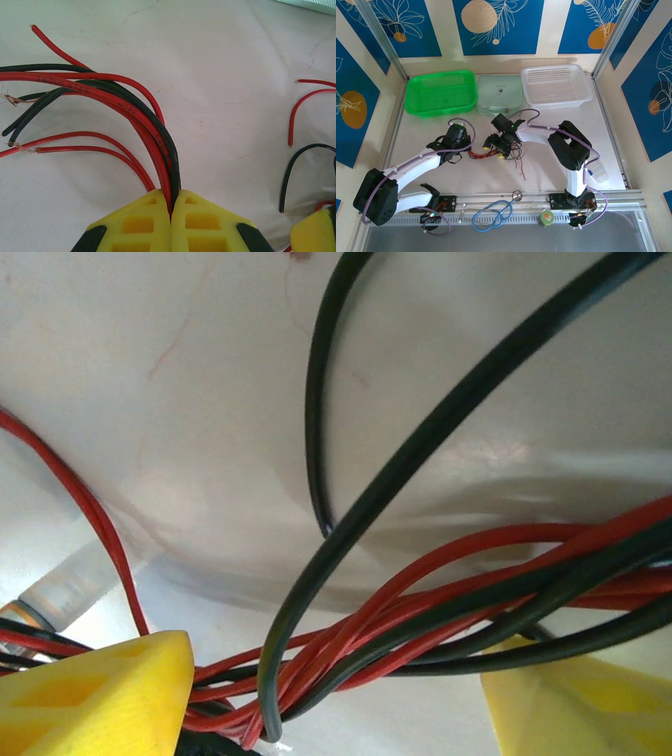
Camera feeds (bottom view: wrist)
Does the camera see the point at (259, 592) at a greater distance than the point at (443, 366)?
Yes
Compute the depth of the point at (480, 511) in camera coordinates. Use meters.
0.074
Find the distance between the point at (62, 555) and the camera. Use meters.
0.227
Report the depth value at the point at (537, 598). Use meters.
0.064
